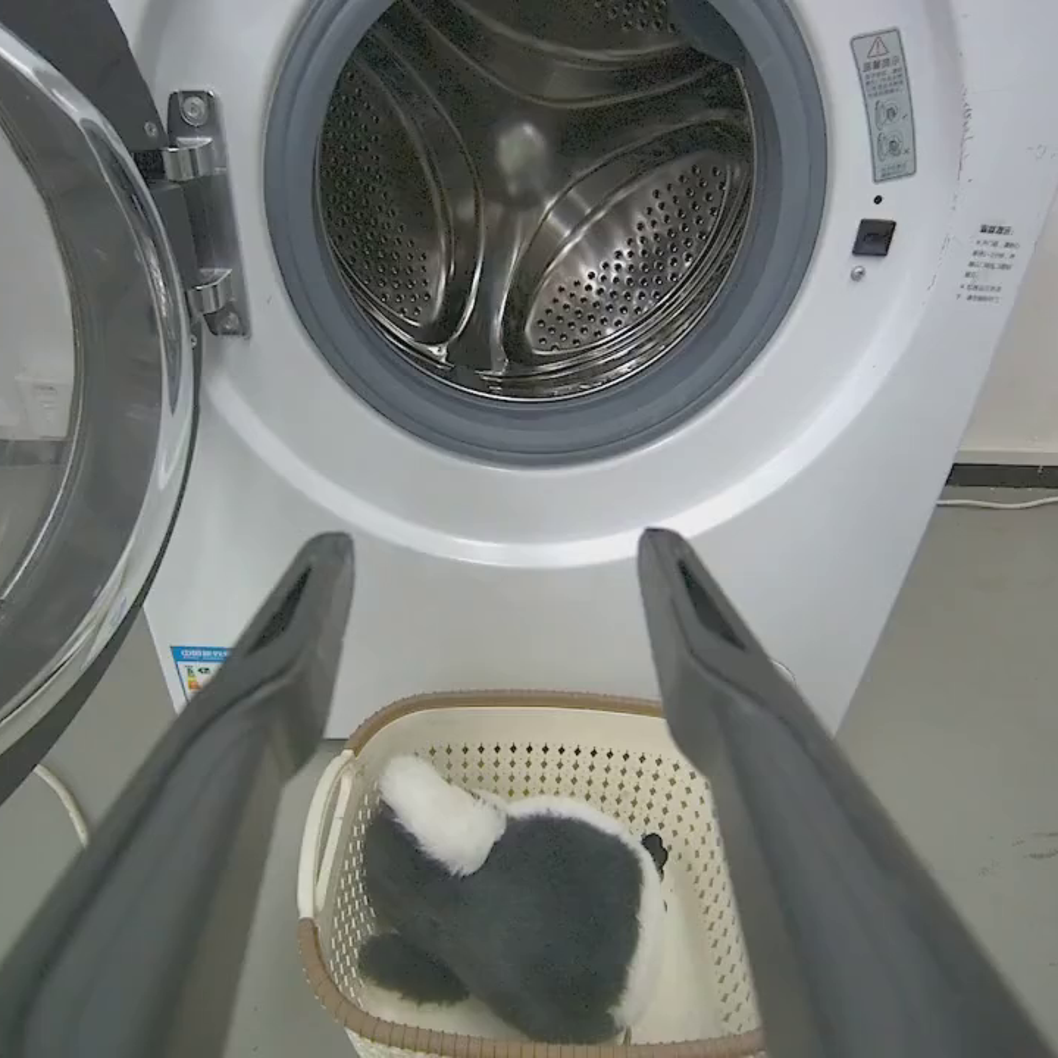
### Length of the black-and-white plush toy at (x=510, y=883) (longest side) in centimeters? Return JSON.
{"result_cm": 20.7}

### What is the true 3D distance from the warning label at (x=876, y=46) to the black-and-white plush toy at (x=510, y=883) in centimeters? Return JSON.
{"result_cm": 54.0}

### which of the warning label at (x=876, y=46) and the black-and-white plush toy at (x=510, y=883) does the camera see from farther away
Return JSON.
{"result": "black-and-white plush toy"}

